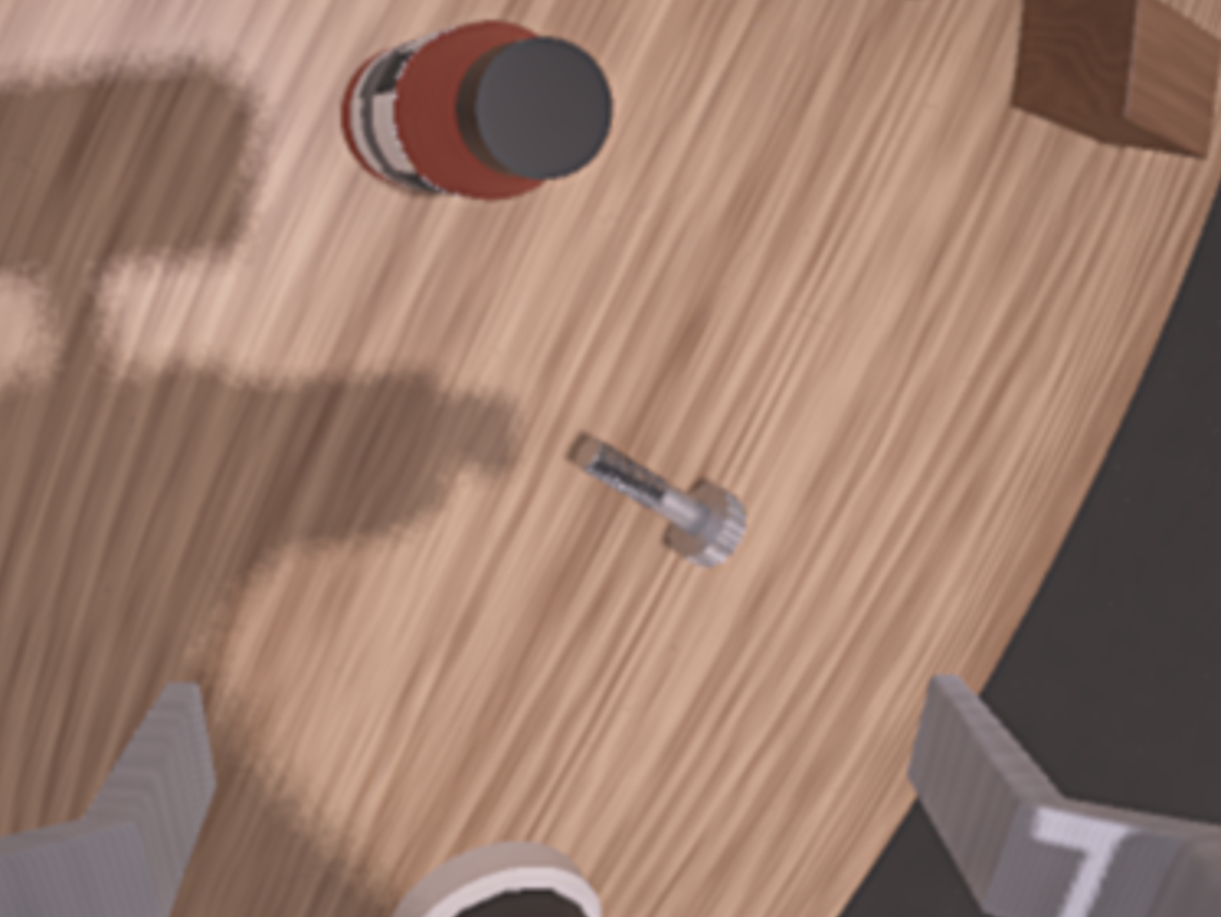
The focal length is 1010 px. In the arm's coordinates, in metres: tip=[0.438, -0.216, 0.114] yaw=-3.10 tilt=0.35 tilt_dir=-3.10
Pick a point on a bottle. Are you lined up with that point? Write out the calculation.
Bottle: at (476, 112)
Going straight down, the gripper lands at: (280, 358)
Error right in the image ≈ 0.027 m
Error up in the image ≈ 0.069 m
Image right, in the arm's axes = (cos(yaw), sin(yaw)) = (cos(-3.10), sin(-3.10)) = (-0.999, -0.042)
Image up, in the arm's axes = (-sin(yaw), cos(yaw)) = (0.042, -0.999)
Move = error right · image right + error up · image up = 0.027 · (-0.999, -0.042) + 0.069 · (0.042, -0.999) = (-0.024, -0.070) m
New position = tip + move = (0.438, -0.216) + (-0.024, -0.070) = (0.414, -0.286) m
Length of the move = √((-0.024)² + (-0.070)²) = 0.074 m
Lined up (within 0.02 m)? 0.074 ≥ 0.02, so no
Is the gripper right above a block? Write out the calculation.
Block: at (1117, 70)
Going straight down, the gripper lands at: (280, 358)
Error right in the image ≈ 0.290 m
Error up in the image ≈ 0.110 m
Image right, in the arm's axes = (cos(yaw), sin(yaw)) = (cos(-3.10), sin(-3.10)) = (-0.999, -0.042)
Image up, in the arm's axes = (-sin(yaw), cos(yaw)) = (0.042, -0.999)
Move = error right · image right + error up · image up = 0.290 · (-0.999, -0.042) + 0.110 · (0.042, -0.999) = (-0.285, -0.122) m
New position = tip + move = (0.438, -0.216) + (-0.285, -0.122) = (0.153, -0.338) m
Length of the move = √((-0.285)² + (-0.122)²) = 0.310 m
Lined up (within 0.02 m)? 0.310 ≥ 0.02, so no
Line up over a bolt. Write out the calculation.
Bolt: at (695, 519)
Going straight down, the gripper lands at: (280, 358)
Error right in the image ≈ 0.134 m
Error up in the image ≈ -0.062 m
Image right, in the arm's axes = (cos(yaw), sin(yaw)) = (cos(-3.10), sin(-3.10)) = (-0.999, -0.042)
Image up, in the arm's axes = (-sin(yaw), cos(yaw)) = (0.042, -0.999)
Move = error right · image right + error up · image up = 0.134 · (-0.999, -0.042) + (-0.062) · (0.042, -0.999) = (-0.136, 0.056) m
New position = tip + move = (0.438, -0.216) + (-0.136, 0.056) = (0.302, -0.160) m
Length of the move = √((-0.136)² + 0.056²) = 0.147 m
Already lined up (within 0.02 m)? 0.147 ≥ 0.02, so no
